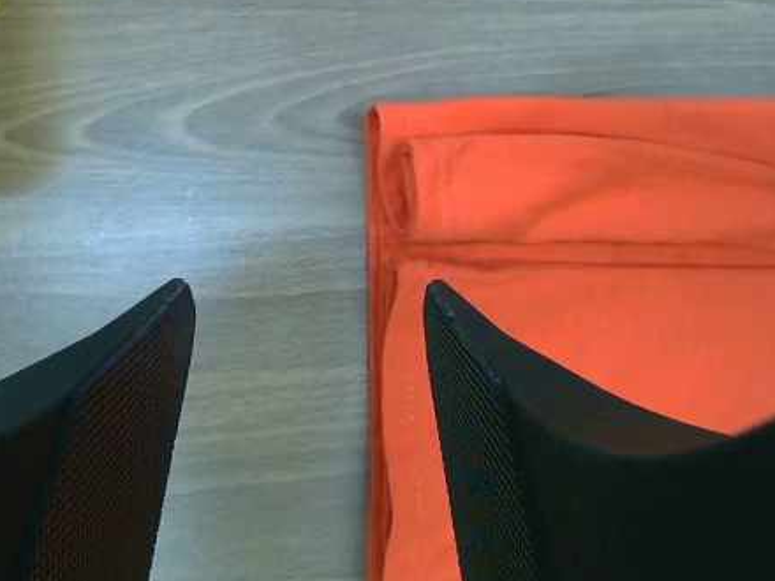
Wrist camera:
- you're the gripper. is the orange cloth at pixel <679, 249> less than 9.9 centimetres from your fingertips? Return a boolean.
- false
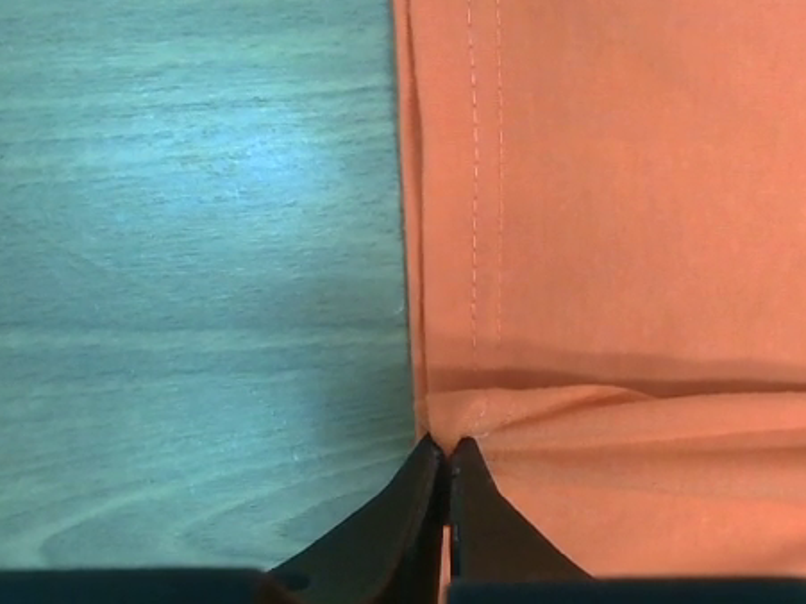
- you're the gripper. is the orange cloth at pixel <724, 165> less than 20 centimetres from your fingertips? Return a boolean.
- true
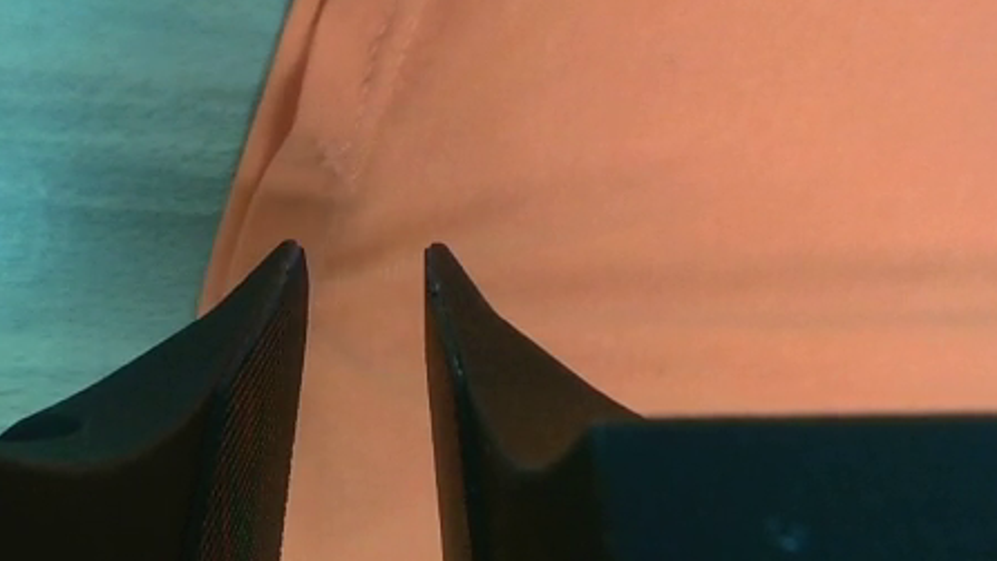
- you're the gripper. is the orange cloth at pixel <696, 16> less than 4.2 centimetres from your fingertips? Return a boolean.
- false
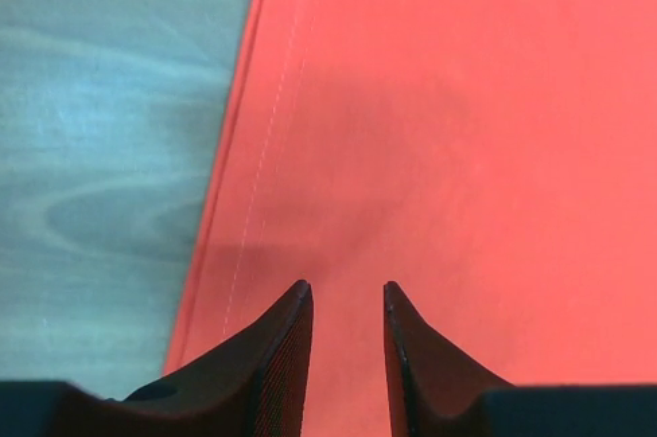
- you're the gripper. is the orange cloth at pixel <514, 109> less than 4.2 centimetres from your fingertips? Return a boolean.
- false
